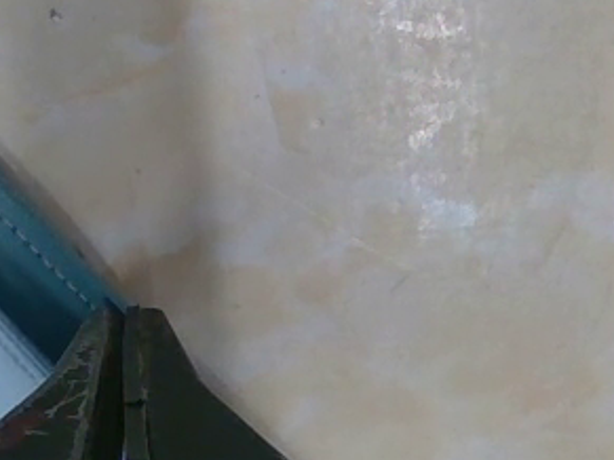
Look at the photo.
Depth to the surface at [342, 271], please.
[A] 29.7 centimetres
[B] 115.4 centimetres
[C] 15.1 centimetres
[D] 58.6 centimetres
[C]
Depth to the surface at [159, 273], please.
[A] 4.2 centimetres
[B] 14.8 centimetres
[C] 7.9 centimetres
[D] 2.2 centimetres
[B]
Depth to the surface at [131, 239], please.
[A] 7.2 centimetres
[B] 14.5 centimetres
[B]
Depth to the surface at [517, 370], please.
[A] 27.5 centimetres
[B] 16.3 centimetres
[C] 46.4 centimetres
[B]
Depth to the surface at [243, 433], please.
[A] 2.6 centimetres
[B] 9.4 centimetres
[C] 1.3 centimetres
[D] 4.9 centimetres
[B]
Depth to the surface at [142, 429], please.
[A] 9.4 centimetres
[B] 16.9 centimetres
[A]
